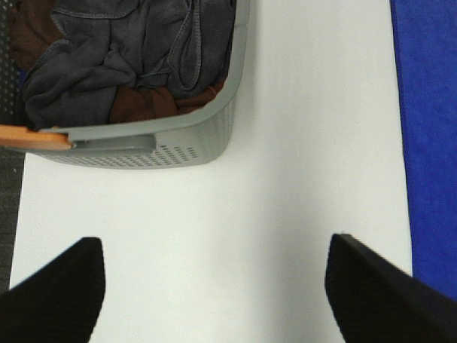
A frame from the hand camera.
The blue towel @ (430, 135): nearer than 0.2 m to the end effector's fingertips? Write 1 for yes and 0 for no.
0
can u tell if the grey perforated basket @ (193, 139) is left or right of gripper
left
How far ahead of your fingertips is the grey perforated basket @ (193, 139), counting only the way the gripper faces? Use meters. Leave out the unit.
0.181
